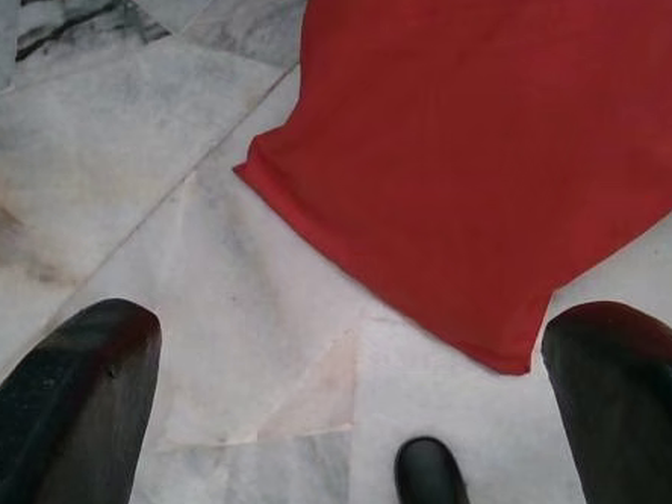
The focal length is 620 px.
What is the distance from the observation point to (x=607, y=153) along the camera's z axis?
430 millimetres

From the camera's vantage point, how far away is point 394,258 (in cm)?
60.7

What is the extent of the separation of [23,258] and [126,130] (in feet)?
0.639

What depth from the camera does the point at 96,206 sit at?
0.719m

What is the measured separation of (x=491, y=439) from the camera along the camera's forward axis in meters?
0.634

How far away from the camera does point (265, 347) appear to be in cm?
67.0

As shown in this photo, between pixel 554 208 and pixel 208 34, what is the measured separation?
1.587 ft

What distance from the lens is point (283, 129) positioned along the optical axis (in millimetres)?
622

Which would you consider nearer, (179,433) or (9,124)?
(179,433)

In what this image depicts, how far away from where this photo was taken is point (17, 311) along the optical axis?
2.299 ft

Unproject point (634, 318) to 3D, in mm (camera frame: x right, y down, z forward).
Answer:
(42, 10, 88)

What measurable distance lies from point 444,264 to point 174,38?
44.2cm

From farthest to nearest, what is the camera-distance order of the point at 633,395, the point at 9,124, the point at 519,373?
the point at 9,124
the point at 519,373
the point at 633,395

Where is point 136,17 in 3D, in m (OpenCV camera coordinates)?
(-0.247, -0.289, 0.765)

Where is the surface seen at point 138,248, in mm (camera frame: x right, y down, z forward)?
(-230, -3, 703)

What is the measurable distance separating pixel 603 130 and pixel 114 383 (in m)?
0.415

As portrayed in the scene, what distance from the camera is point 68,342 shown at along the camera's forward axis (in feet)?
0.255

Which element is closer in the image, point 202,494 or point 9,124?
point 202,494

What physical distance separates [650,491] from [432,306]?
0.546 m

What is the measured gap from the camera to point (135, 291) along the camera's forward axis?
69.4 cm

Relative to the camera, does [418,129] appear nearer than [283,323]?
Yes

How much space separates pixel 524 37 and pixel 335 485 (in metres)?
0.461

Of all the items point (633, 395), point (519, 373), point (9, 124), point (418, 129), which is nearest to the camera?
point (633, 395)
